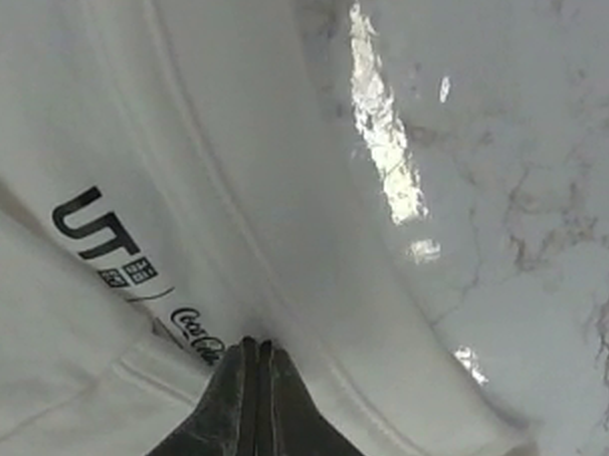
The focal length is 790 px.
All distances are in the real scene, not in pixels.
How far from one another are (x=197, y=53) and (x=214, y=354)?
60mm

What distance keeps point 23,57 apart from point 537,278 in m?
0.10

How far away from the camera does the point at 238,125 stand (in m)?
0.13

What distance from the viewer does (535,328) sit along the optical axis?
15.8cm

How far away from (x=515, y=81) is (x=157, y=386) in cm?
8.6

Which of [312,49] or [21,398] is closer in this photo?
[312,49]

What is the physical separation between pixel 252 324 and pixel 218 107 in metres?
0.04

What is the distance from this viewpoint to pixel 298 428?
101mm

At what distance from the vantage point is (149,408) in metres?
0.15

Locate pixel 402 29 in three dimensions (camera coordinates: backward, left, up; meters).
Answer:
(-0.127, -0.015, 0.031)

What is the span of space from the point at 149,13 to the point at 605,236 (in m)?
0.09

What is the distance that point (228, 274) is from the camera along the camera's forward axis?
0.14 meters

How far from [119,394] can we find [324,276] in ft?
0.15

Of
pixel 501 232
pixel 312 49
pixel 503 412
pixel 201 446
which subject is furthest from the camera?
pixel 503 412

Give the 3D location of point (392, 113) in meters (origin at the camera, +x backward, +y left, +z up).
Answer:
(-0.133, -0.015, 0.019)

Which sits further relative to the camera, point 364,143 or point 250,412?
point 364,143

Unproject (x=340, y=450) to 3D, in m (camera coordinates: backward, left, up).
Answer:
(-0.093, -0.004, -0.027)

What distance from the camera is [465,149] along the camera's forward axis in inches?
5.42

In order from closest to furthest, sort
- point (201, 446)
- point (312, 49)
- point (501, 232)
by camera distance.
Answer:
point (201, 446) < point (312, 49) < point (501, 232)

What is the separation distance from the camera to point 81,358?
147mm

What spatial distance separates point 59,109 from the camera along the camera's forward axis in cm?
12.4

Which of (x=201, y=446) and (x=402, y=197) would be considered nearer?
(x=201, y=446)

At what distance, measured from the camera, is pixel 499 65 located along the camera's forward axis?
0.429 ft
